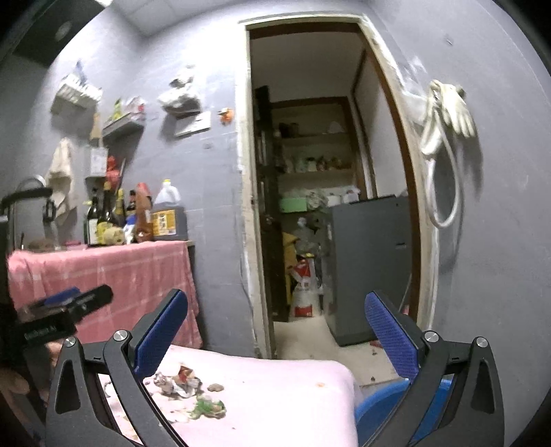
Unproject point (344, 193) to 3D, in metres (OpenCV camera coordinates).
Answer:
(0.694, -0.350, 1.957)

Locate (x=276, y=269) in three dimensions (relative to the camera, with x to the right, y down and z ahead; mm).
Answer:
(20, 307, 1593)

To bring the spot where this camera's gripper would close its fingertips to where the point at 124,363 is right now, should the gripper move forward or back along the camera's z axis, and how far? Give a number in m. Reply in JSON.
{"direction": "back", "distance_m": 0.082}

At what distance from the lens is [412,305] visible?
77.5 cm

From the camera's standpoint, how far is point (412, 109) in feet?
1.965

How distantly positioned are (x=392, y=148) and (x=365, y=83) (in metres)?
0.683

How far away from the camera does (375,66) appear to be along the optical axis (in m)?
0.762

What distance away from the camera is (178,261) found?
0.656 m

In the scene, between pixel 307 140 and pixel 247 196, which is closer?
pixel 247 196

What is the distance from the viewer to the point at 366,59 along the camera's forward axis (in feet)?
3.718

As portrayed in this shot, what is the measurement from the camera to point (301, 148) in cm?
201.7

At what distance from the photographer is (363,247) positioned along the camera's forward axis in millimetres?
1053

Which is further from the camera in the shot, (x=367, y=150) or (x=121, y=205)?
(x=367, y=150)

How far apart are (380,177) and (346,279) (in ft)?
3.196

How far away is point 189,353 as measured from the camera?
378 mm

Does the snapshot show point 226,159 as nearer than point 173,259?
No

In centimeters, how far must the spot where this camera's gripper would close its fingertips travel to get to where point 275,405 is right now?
24.5

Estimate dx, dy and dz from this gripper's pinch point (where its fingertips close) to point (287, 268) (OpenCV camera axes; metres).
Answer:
(0.109, 0.278, 1.559)

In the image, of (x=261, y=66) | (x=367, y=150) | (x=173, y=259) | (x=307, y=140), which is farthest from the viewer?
(x=307, y=140)

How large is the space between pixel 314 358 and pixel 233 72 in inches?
60.92

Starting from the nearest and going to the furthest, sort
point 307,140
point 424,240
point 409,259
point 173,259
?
point 173,259 < point 424,240 < point 409,259 < point 307,140

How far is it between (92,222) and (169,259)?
1.379 ft

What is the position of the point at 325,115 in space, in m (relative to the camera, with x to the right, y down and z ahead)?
(0.548, -1.200, 1.963)

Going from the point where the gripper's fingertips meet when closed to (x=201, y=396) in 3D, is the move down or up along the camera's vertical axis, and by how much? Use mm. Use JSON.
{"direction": "down", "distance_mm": 208}

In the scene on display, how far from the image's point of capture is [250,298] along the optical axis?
30.50 inches

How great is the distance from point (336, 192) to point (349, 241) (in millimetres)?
1035

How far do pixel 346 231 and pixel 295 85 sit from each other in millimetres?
1562
